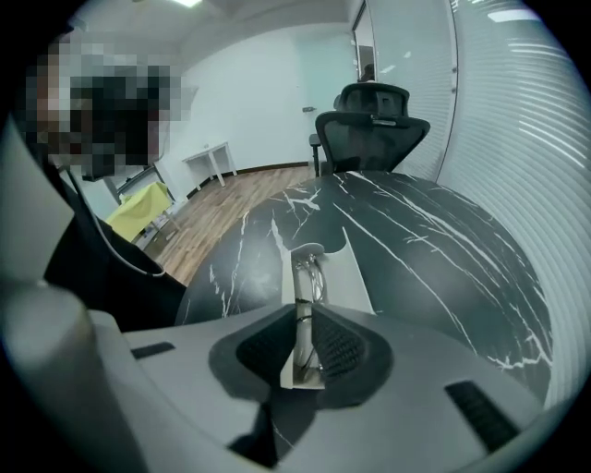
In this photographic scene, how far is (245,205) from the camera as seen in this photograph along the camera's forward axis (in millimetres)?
1715

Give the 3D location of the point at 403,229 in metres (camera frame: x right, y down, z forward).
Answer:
(0.193, -0.009, 0.223)

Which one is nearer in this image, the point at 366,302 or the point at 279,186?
the point at 366,302

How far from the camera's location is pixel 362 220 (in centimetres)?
25.5

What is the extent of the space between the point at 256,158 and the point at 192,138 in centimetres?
150.2

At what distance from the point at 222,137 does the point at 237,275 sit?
9.876 feet

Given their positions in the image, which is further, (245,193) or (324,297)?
(245,193)

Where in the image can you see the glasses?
[307, 278]

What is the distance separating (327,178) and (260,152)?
8.057ft

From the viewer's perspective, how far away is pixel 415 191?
30.8 cm

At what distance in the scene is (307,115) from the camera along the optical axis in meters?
1.800

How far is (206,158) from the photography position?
95.45 inches

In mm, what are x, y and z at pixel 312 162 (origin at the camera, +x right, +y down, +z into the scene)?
(244, -1268, 2278)

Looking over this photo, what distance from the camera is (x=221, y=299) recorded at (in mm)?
177

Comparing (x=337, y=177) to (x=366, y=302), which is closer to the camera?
(x=366, y=302)

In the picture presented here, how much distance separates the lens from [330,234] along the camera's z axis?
0.241 meters

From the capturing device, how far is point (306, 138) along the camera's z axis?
2.063 m

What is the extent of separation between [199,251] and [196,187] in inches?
77.01
